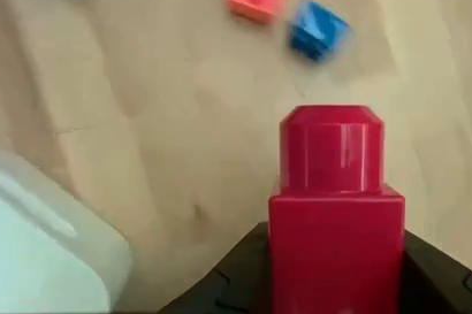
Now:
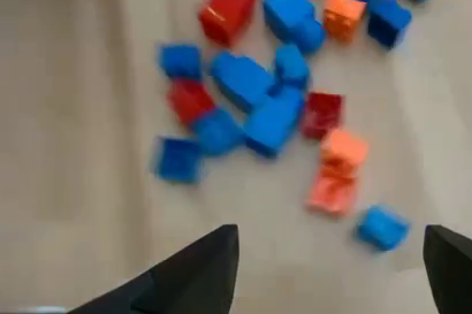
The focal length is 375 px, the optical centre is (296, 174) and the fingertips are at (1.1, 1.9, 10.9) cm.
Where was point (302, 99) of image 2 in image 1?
out of view
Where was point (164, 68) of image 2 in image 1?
out of view
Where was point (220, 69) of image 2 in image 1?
out of view
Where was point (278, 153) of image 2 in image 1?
out of view
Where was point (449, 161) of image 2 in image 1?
out of view
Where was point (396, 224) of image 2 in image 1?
[339, 21]
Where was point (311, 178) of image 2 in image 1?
out of view
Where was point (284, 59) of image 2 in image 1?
out of view
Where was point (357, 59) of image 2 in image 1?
out of view
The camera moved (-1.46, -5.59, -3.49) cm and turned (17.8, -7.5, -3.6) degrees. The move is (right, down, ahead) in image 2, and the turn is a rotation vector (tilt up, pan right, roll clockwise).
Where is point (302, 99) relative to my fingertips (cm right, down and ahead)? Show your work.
Match in image 1: out of view, so can't triangulate
Depth by eye ≈ 31.2 cm
Right of the camera = (x − centre x) × depth ÷ focal length = (302 − 296) × 31.2 ÷ 375 = 0.5 cm
Down from the camera = (y − centre y) × depth ÷ focal length = (99 − 174) × 31.2 ÷ 375 = -6.2 cm
From the fingertips = (right, down, depth) − fingertips = (0.5, -6.2, 31.2) − (1.1, 1.9, 10.9) = (-0.6, -8.1, 20.3) cm
Between the fingers? no
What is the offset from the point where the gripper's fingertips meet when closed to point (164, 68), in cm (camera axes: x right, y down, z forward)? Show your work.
Match in image 1: out of view, so can't triangulate
Depth by eye ≈ 31.1 cm
Right of the camera ≈ -11.1 cm
Down from the camera ≈ -8.9 cm
From the fingertips = (right, down, depth) − fingertips = (-11.1, -8.9, 31.1) − (1.1, 1.9, 10.9) = (-12.2, -10.8, 20.2) cm
Between the fingers? no
